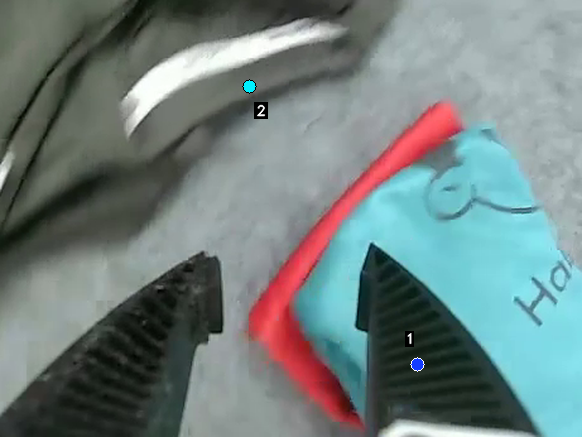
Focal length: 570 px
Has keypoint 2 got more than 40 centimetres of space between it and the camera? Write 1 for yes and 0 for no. 0
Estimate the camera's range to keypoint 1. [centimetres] 9.9 centimetres.
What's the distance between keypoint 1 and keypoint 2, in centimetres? 17.3 centimetres.
